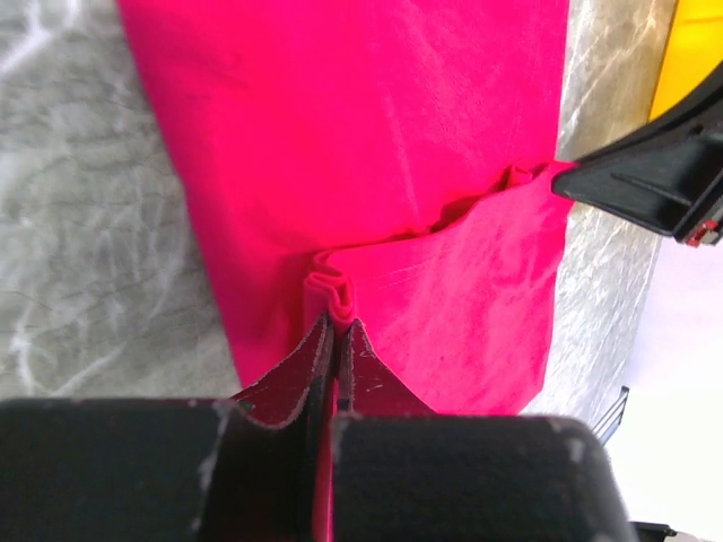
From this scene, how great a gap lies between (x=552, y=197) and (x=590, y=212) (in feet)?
0.41

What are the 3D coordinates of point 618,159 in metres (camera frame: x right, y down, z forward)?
(0.158, -0.070, 0.267)

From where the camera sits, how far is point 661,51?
0.40 metres

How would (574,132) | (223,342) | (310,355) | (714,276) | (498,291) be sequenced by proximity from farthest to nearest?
(714,276) → (574,132) → (498,291) → (223,342) → (310,355)

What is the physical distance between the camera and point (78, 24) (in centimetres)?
11.1

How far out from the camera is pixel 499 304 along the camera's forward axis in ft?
0.93

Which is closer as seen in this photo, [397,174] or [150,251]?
[150,251]

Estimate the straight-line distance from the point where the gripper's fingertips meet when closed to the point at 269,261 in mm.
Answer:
38

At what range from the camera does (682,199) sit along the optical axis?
0.868 ft

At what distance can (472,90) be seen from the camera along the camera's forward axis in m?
0.21

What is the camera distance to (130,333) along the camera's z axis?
0.14 m

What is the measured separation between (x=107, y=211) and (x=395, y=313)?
0.13m

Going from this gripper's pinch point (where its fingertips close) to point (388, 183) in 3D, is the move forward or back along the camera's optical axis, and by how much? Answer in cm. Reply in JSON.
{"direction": "forward", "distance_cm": 3.5}

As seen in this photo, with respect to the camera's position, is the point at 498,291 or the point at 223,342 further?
the point at 498,291

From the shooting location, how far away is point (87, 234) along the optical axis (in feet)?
0.41

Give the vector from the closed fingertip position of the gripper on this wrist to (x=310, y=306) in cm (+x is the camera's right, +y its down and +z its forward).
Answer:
(-1.1, -0.6, 0.3)

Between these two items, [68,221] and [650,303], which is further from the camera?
[650,303]

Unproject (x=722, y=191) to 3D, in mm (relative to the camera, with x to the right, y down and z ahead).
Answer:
(207, -47, 249)

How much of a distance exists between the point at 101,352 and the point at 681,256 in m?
0.72

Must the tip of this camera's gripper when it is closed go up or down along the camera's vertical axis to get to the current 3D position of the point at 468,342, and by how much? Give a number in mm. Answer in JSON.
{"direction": "down", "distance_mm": 25}

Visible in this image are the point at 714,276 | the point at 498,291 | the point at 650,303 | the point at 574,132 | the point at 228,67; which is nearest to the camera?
the point at 228,67

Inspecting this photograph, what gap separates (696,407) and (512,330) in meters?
0.56

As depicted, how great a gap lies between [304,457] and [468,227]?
0.19 metres

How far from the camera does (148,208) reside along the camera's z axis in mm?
136

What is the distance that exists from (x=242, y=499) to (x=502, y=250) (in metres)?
0.25

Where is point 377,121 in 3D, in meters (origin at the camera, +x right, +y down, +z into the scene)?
(0.007, -0.060, 0.172)

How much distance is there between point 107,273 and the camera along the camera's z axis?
13.3cm
